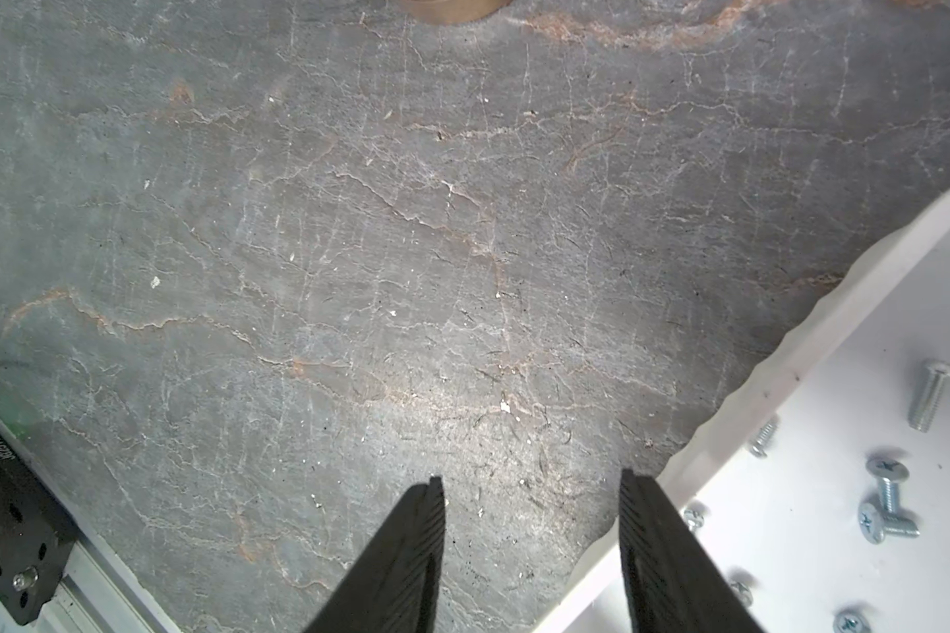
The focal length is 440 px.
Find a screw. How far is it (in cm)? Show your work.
Pixel: (943, 372)
Opposite edges: (911, 426), (943, 362)
Span in pixels = sqrt((943 - 911)^2 + (426 - 362)^2) = 72 px
Real span ≈ 2.3 cm
Distance = focal length * real span / span in pixels = 440 * 2.3 / 72 = 14.1 cm
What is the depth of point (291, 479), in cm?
23.6
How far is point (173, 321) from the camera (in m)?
0.267
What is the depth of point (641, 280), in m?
0.189
